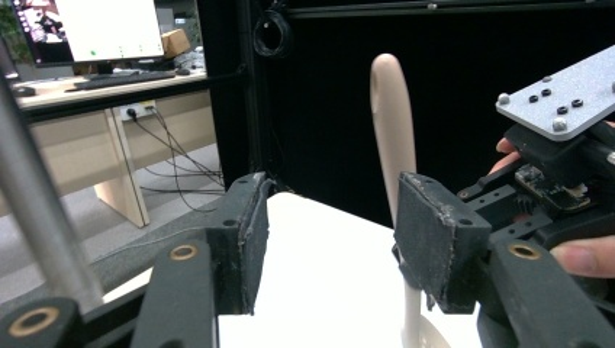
the point at x=212, y=189 minus the point at x=553, y=31 depth: 121.3 centimeters
range offset the point at x=76, y=119 behind the point at x=559, y=96: 116.5 centimeters
the point at x=576, y=263 observed depth: 15.5 centimeters
distance from camera to the point at x=354, y=325: 38.0 centimeters
